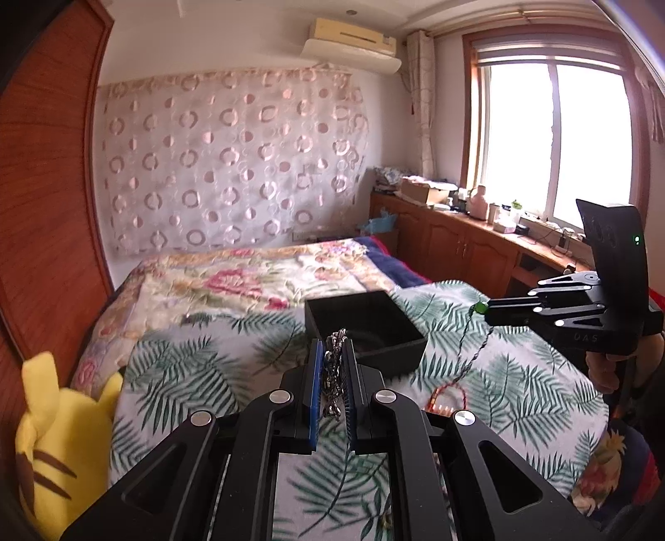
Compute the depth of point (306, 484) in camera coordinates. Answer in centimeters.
18.3 cm
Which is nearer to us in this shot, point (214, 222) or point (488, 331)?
point (488, 331)
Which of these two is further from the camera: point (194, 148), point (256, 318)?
point (194, 148)
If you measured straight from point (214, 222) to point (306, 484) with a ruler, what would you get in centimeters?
205.8 cm
